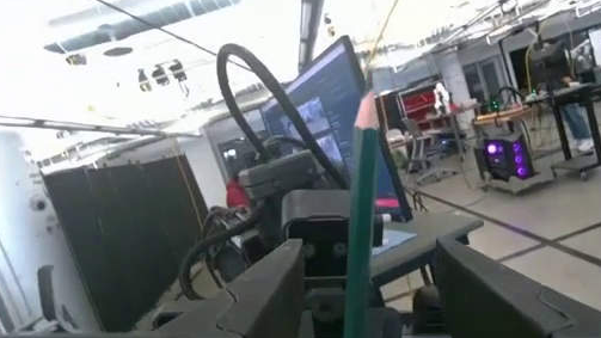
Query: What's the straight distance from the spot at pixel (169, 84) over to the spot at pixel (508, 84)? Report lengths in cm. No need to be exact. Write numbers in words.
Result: four hundred thirty-six centimetres
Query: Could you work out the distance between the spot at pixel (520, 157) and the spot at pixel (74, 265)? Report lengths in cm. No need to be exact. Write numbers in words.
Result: four hundred eighty-two centimetres
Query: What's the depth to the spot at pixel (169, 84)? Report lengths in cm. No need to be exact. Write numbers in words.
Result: four hundred ninety-two centimetres
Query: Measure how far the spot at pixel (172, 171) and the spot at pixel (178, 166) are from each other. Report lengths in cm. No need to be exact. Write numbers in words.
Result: fourteen centimetres
